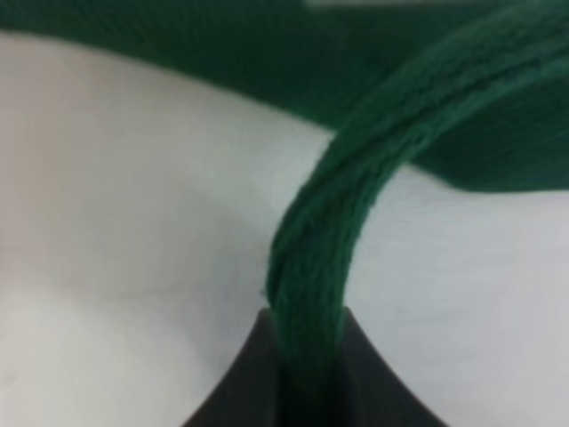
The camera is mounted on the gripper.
Say the depth of the surface at <464, 395>.
It's 15.5 cm away.
Depth to the surface at <181, 276>, please.
Approximately 14.2 cm.
depth of the surface at <12, 208>
Its depth is about 13.5 cm.
How far from the camera would you say the surface at <537, 322> is?
Approximately 14.9 cm.
Is the surface at <356, 302> in excess of 20 cm from the lens?
no
What depth would a depth sensor at the camera report for the surface at <55, 124>?
Estimated at 12.9 cm.
The surface at <44, 343> is how far from the camera?
It's 14.7 cm away.
